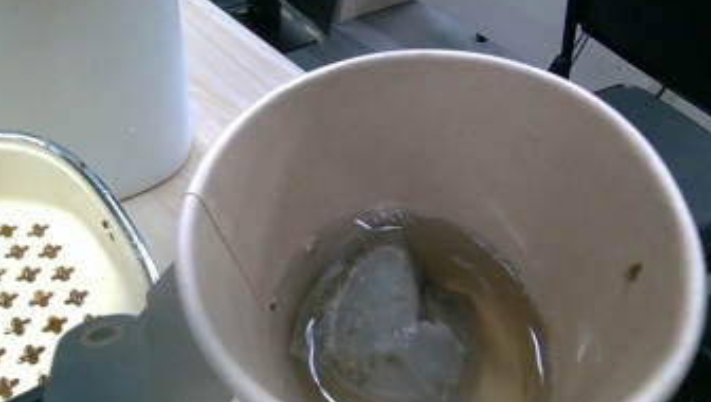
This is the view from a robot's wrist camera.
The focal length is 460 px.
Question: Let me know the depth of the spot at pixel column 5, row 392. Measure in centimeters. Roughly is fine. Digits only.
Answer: 14

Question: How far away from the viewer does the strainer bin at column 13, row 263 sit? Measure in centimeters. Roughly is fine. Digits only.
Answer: 17

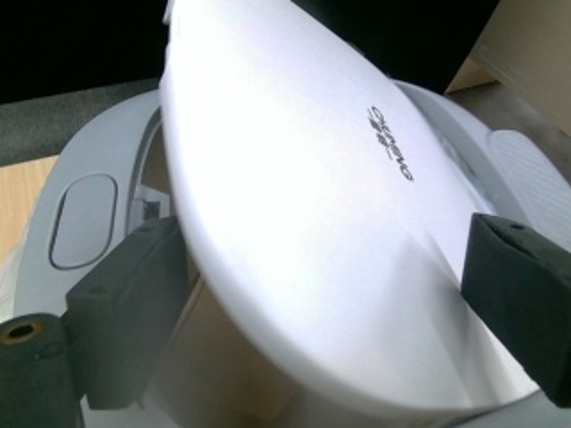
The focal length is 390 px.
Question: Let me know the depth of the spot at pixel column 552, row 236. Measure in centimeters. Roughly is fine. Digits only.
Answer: 15

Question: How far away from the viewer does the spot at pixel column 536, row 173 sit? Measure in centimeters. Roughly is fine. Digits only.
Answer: 17

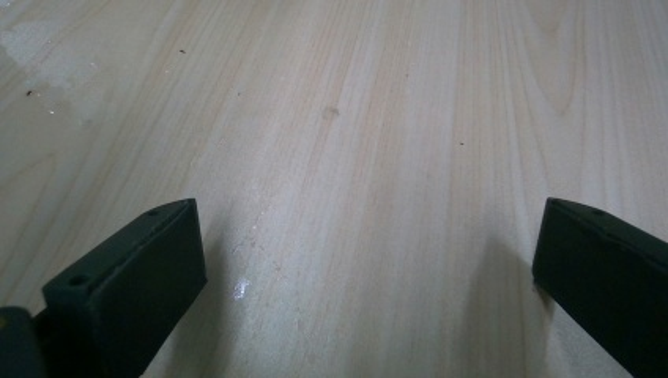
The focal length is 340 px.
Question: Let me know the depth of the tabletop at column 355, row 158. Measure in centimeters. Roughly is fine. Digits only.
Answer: 11

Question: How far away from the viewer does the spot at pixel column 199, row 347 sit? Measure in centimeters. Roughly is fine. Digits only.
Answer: 9

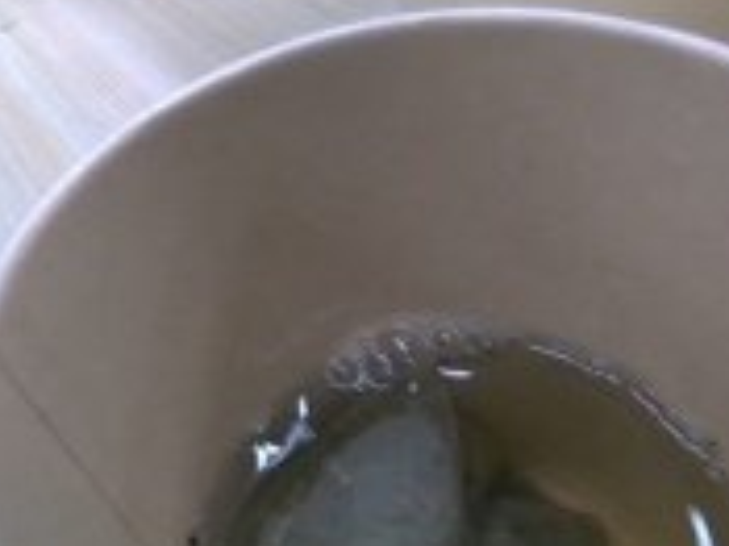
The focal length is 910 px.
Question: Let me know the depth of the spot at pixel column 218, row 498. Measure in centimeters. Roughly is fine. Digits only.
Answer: 9

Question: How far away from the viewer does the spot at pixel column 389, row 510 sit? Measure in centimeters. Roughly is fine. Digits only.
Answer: 9

